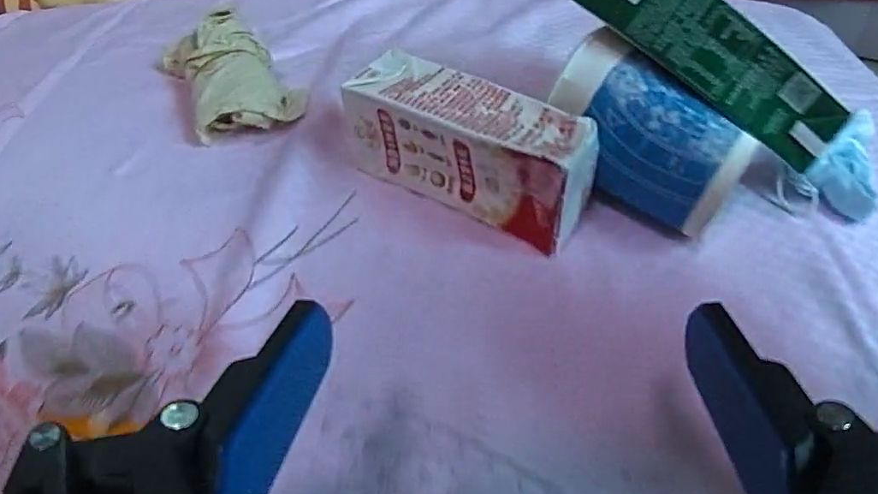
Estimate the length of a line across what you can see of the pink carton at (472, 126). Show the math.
Real size ≈ 5.7 cm
Edge pixels: (439, 201), (493, 82)
Apparent size = √((493 − 439)² + (201 − 82)²) = 131 px
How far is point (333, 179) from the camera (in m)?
0.241
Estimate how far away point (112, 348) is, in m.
0.155
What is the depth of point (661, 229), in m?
0.231
